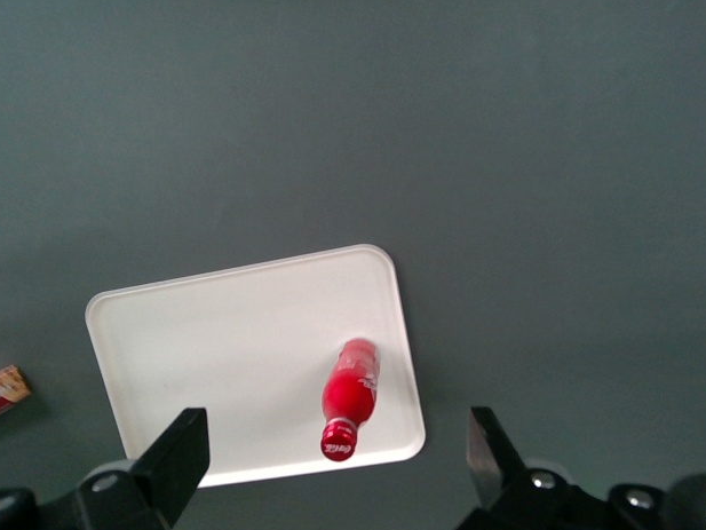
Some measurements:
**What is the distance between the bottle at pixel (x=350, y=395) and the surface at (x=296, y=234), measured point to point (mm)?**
201

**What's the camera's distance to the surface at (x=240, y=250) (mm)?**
509

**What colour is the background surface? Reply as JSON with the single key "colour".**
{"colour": "dark grey-green"}

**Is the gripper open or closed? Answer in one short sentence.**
The gripper is open.

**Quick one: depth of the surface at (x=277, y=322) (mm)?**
520

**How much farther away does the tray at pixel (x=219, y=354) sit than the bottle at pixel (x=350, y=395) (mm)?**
152

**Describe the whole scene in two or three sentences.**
A red bottle lies on a white rectangular tray with rounded corners, which rests on a plain dark grey-green surface. A small brown and red object is partly visible at the left edge. Two black gripper fingers reach in from the bottom of the view.

